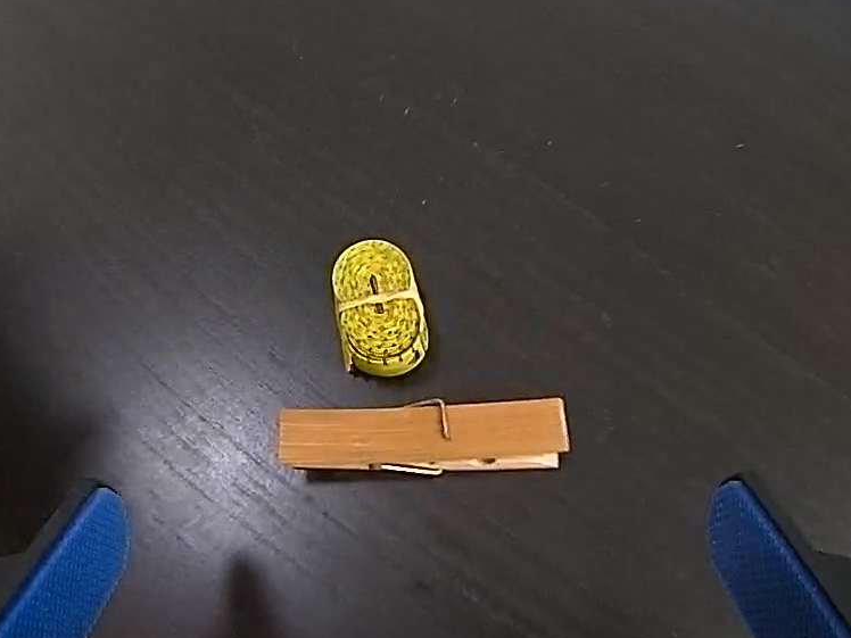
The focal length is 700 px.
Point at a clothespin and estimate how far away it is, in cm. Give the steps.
Location: (426, 437)
Endpoints: (276, 444), (568, 431)
Size in the image = sqrt((568 - 276)**2 + (444 - 431)**2) = 292 px
Actual size ~ 6.2 cm
Depth = focal length * actual size / size in the image = 700 * 6.2 / 292 = 14.9 cm
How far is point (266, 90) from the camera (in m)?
0.197
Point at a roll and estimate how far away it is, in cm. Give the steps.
Location: (380, 323)
Endpoints: (366, 239), (392, 378)
Size in the image = sqrt((392 - 366)**2 + (378 - 239)**2) = 141 px
Actual size ~ 3.3 cm
Depth = focal length * actual size / size in the image = 700 * 3.3 / 141 = 16.4 cm
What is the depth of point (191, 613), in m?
0.139
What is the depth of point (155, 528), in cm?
14.7
